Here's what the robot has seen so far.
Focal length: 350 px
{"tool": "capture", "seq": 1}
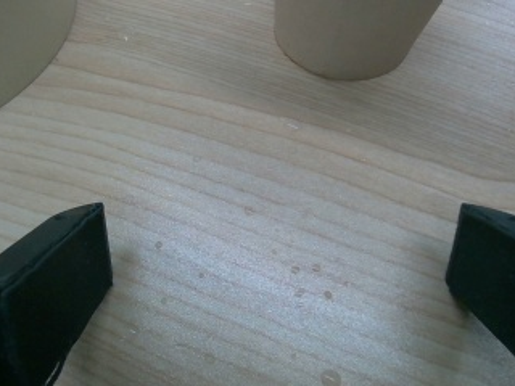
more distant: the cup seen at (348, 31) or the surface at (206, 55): the surface at (206, 55)
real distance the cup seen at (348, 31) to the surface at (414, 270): 7.5 cm
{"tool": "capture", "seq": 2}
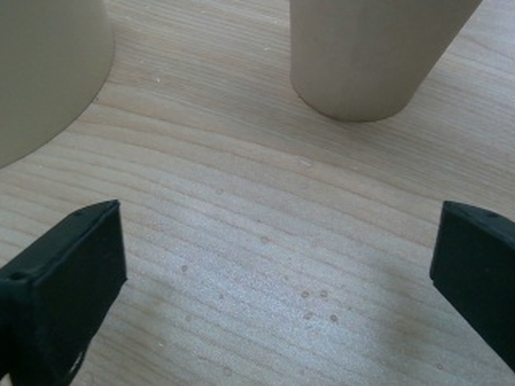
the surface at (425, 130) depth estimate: 14.3 cm
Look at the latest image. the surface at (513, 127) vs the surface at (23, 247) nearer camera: the surface at (23, 247)
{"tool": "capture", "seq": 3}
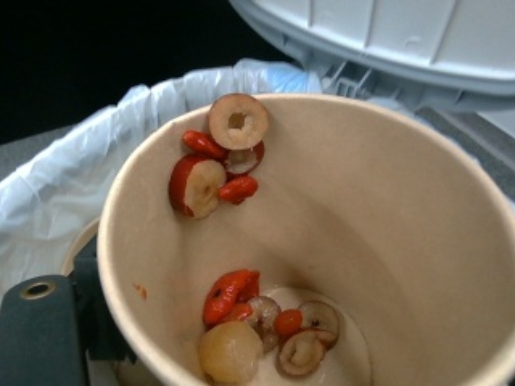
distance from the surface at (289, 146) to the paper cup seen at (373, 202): 3.2 cm
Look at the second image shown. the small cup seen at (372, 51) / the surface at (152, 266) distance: 9.9 cm
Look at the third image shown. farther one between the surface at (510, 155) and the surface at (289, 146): the surface at (510, 155)
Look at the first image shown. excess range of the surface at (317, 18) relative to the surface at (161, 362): 2.1 cm
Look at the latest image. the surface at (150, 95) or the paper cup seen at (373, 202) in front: the paper cup seen at (373, 202)
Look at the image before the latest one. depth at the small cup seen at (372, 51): 11.1 cm
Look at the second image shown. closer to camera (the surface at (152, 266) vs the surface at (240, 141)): the surface at (152, 266)
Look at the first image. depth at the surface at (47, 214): 10.4 cm
